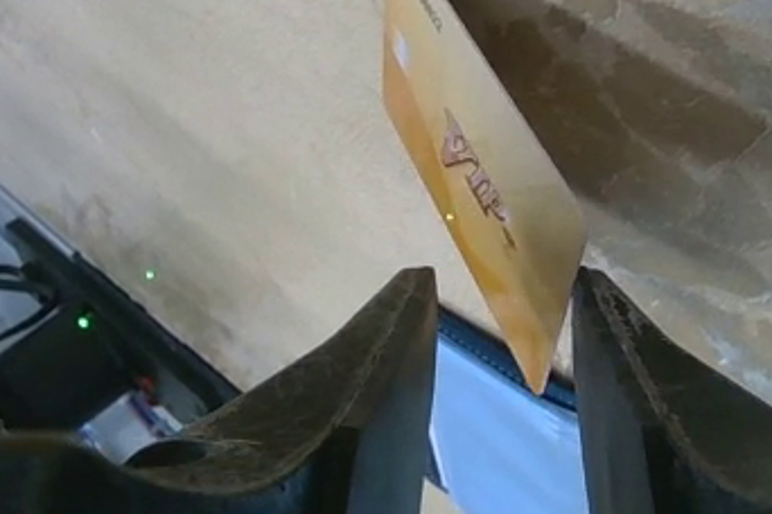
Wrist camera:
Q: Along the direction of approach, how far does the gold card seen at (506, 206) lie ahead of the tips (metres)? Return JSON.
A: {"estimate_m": 0.016}
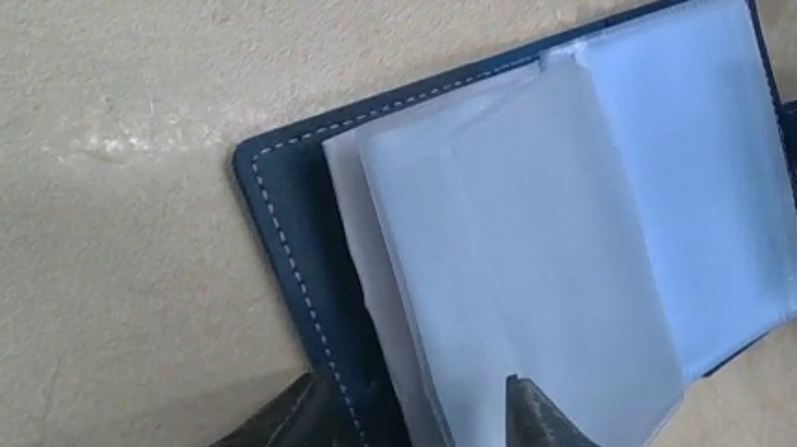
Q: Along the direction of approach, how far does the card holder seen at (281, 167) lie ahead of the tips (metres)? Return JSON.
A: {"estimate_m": 0.028}
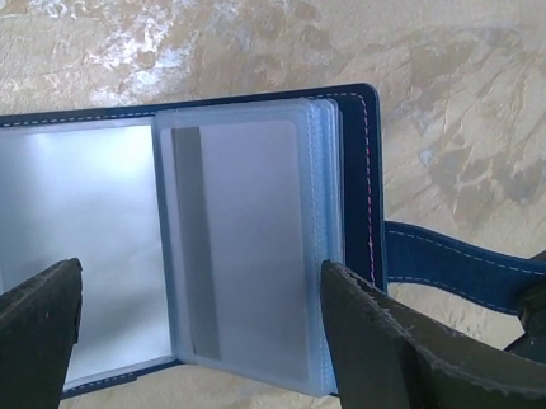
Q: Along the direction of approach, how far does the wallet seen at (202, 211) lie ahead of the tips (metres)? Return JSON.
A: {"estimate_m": 0.027}
